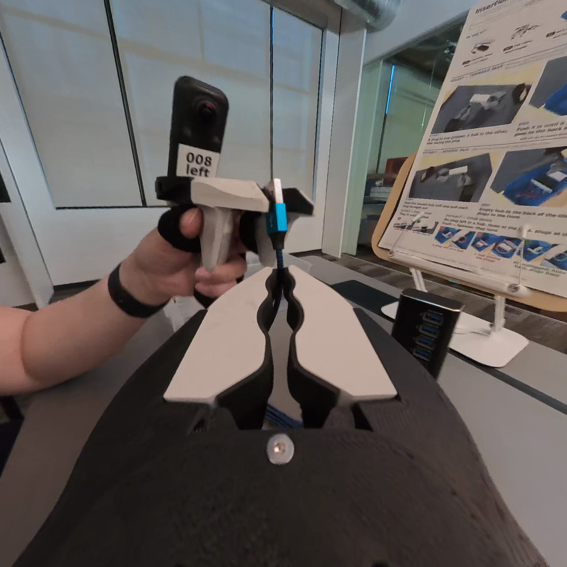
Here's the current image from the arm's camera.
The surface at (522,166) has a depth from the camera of 0.35 meters.
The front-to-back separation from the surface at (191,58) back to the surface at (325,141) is 0.99 meters.
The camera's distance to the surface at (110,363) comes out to 0.36 meters.
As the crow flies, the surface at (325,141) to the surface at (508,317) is 2.94 meters.
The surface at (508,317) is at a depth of 2.01 meters.
